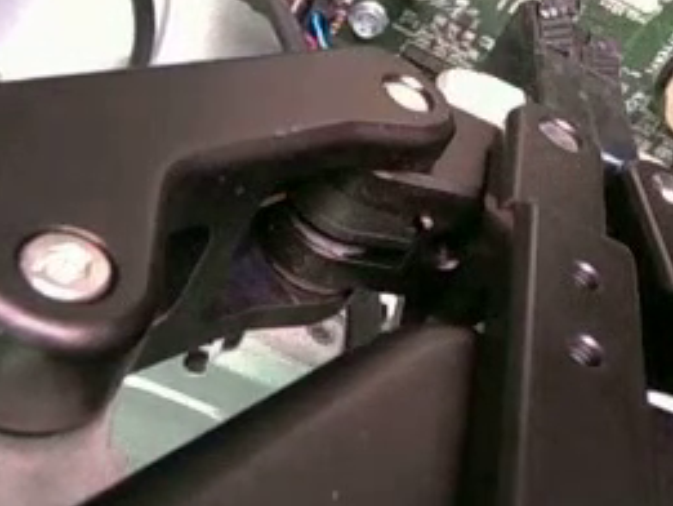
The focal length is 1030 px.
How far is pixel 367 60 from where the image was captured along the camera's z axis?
118 millimetres

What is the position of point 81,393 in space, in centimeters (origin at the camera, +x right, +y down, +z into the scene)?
(-1.7, 0.9, 7.5)

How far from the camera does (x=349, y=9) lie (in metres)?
0.209

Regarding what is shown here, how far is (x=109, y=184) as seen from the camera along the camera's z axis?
0.276ft

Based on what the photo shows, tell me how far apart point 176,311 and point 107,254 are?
0.084 ft

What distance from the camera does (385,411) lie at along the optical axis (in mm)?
81

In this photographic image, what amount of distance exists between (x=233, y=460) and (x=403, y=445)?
0.045ft

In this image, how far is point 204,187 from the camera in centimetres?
9.4

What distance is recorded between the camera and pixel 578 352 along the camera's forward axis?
8.6 cm

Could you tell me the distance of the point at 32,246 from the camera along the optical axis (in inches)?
2.98

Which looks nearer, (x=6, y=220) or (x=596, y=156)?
(x=6, y=220)

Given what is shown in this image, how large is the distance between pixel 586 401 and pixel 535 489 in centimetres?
1.2

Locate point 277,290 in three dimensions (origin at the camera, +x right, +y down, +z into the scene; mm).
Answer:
(-6, 4, 114)

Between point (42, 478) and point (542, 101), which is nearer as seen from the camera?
point (42, 478)

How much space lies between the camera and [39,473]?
74 millimetres

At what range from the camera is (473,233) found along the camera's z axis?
11.8 centimetres

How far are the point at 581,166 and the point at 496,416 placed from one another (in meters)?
0.051

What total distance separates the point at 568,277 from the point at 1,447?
0.159ft

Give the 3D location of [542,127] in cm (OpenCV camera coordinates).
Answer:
(2.5, -1.5, 12.3)
